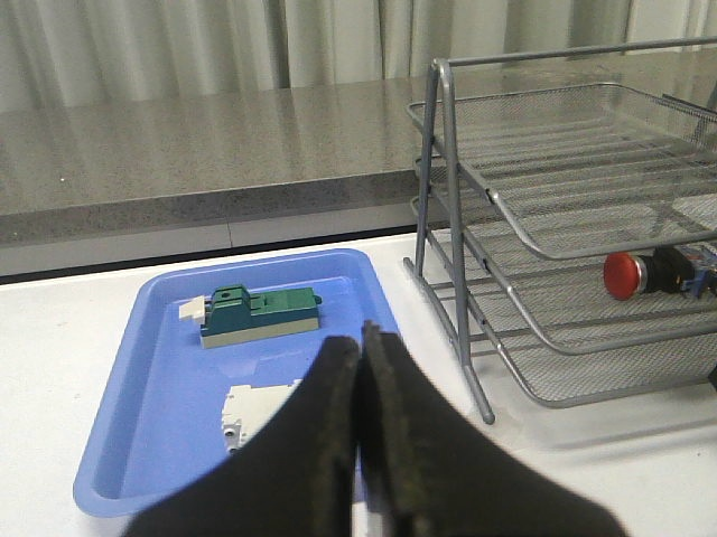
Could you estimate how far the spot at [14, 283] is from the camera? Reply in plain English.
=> About 716mm.
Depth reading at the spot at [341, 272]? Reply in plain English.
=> The spot at [341, 272] sits about 672mm away.
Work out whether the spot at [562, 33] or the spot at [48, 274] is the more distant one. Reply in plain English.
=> The more distant is the spot at [562, 33].
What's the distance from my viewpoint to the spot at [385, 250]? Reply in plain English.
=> The camera is 737mm from the spot at [385, 250].
